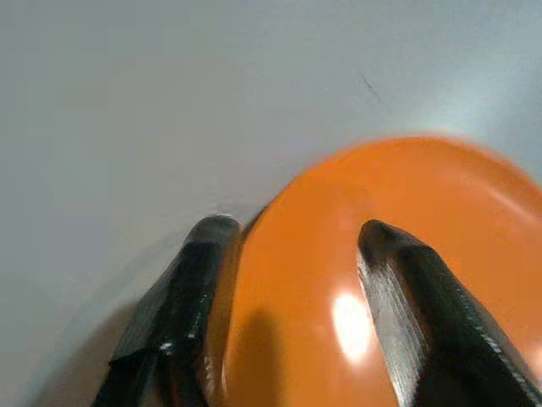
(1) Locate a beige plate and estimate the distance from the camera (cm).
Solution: I can't answer that: there isn't a beige plate in the photo.
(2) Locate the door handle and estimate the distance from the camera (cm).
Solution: I can't find the door handle in this picture.
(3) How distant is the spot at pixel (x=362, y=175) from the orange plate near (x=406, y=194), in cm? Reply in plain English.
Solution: A string stretched from the orange plate near (x=406, y=194) to the spot at pixel (x=362, y=175) would measure 2.8cm.
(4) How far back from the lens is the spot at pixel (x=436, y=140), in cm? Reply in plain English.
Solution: The distance from the camera to the spot at pixel (x=436, y=140) is 19.9cm.
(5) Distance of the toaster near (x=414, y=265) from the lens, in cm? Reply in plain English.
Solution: I don't see the toaster anywhere in the frame.
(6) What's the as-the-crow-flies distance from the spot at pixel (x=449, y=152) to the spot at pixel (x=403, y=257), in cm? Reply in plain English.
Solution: The Euclidean distance from the spot at pixel (x=449, y=152) to the spot at pixel (x=403, y=257) measures 14.2cm.
